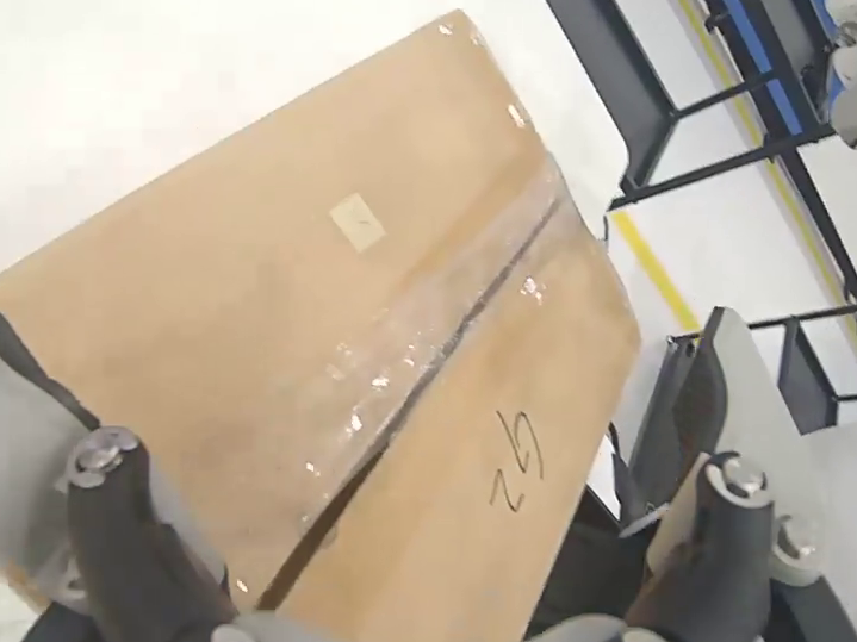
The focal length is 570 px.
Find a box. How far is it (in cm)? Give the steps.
Position in the image: (304, 309)
Edges: (137, 192), (397, 635)
Size in pixels = sqrt((397 - 137)^2 + (635 - 192)^2) = 514 px
True size ≈ 17.8 cm
Distance = focal length * true size / size in pixels = 570 * 17.8 / 514 = 19.7 cm
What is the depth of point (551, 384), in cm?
29.5
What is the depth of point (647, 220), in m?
2.166
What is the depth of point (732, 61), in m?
3.030
